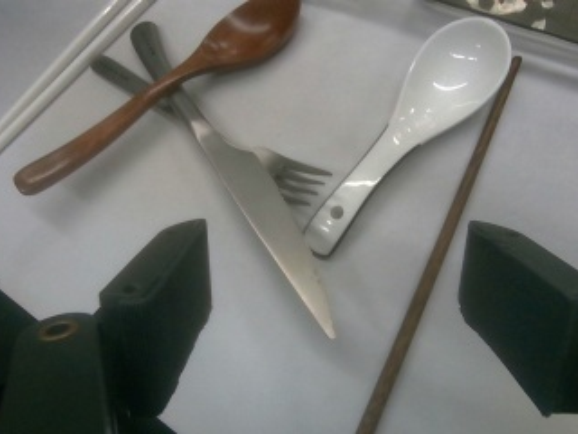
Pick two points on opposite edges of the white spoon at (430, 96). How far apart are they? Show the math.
Real span ≈ 11.6 cm
Edge pixels: (323, 204), (499, 27)
Span in pixels = √((499 − 323)² + (204 − 27)²) = 250 px
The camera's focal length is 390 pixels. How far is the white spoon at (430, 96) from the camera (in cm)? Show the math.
Depth = focal length × real span / span in pixels = 390 × 11.6 / 250 = 18.1 cm
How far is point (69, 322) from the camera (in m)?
0.067
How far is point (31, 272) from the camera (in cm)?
20.4
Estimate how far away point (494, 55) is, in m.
0.183
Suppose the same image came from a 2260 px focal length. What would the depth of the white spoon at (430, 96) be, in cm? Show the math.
Depth = focal length × real span / span in pixels = 2260 × 11.6 / 250 = 104.9 cm
